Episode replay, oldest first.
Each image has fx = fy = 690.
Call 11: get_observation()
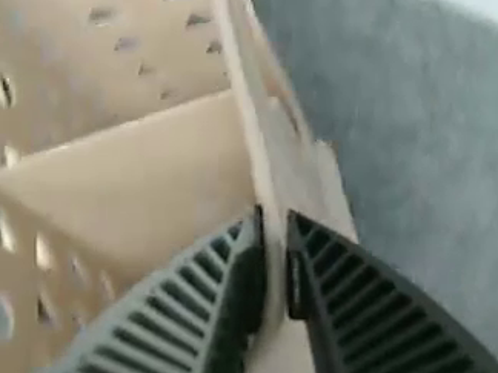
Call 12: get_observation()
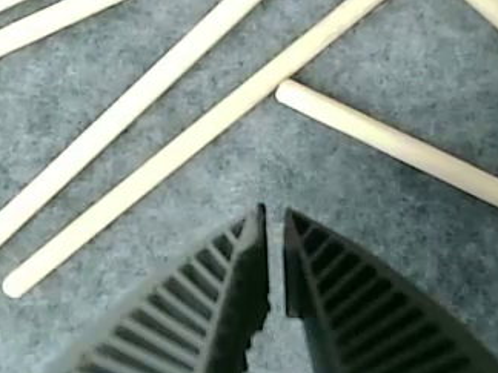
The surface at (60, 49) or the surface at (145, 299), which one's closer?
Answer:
The surface at (145, 299) sits closer.
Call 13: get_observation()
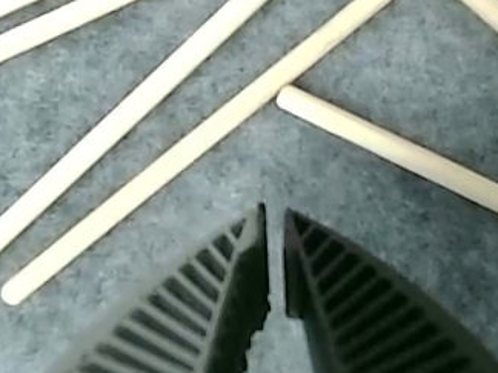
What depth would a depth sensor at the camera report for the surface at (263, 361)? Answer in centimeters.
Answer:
It's about 15.8 centimetres away.
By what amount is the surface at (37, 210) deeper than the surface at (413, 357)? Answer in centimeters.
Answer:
Depth difference is 7.8 centimetres.
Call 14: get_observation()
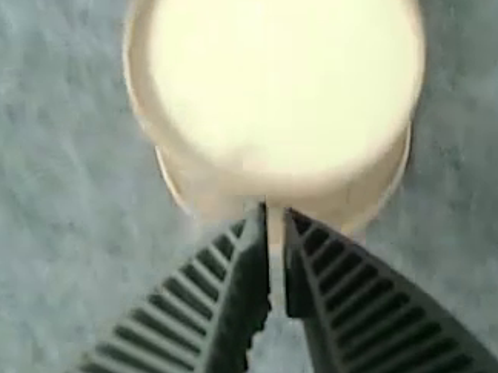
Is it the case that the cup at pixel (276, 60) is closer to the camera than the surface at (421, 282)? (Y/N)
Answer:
Y
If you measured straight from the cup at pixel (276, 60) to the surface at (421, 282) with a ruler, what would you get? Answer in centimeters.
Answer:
Looks like 10.0 centimetres.
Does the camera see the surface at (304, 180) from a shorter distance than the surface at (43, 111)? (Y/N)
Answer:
Y
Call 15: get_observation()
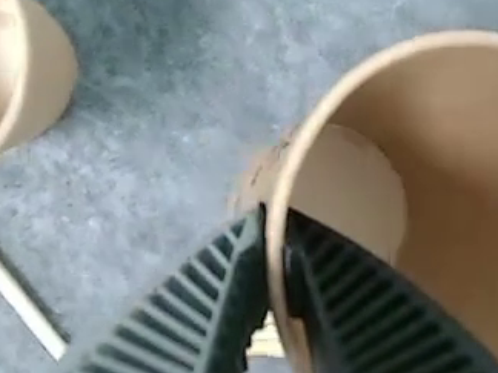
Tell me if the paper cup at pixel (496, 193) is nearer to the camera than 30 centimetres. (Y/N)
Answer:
Y
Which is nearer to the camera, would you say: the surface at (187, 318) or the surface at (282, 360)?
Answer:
The surface at (187, 318) sits closer.
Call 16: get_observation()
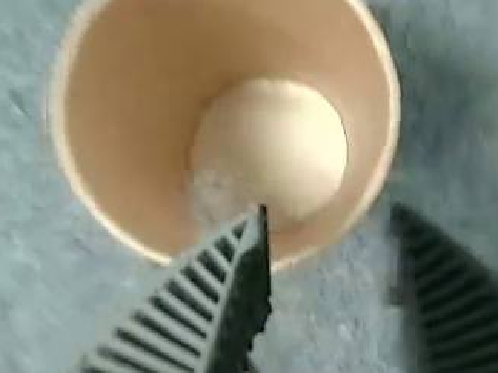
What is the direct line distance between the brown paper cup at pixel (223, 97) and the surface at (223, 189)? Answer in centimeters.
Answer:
roughly 3.1 centimetres
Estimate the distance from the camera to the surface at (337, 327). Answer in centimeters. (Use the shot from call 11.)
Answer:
Its depth is about 10.2 centimetres.
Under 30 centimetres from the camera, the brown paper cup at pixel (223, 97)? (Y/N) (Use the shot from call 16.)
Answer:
Y
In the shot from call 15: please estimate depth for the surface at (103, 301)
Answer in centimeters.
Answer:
Close to 26.2 centimetres.
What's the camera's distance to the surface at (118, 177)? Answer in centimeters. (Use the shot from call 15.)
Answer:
About 25.7 centimetres.
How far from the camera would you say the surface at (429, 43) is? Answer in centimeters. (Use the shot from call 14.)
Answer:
I'd estimate 20.5 centimetres.
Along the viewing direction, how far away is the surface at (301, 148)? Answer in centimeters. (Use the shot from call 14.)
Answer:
I'd say 12.6 centimetres.
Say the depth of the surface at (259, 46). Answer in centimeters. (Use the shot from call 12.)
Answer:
Maybe 16.3 centimetres.
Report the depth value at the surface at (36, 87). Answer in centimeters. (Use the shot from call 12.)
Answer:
Roughly 17.2 centimetres.
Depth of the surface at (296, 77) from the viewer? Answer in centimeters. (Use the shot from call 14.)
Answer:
Roughly 12.7 centimetres from the viewpoint.
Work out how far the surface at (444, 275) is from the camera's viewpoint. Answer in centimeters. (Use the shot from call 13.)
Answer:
Roughly 15.2 centimetres from the viewpoint.
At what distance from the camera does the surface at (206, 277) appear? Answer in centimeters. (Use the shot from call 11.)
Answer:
I'd say 11.4 centimetres.
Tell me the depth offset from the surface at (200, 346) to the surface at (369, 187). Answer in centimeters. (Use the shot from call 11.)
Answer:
That's about 24.6 centimetres.
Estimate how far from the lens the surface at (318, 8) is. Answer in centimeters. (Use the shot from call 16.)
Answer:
Somewhere near 16.4 centimetres.
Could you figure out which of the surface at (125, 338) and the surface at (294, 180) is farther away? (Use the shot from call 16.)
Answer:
The more distant is the surface at (294, 180).
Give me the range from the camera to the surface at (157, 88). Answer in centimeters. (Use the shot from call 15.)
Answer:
It's about 25.3 centimetres away.
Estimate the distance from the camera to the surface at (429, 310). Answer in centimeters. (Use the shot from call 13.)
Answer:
10.0 centimetres from the camera.
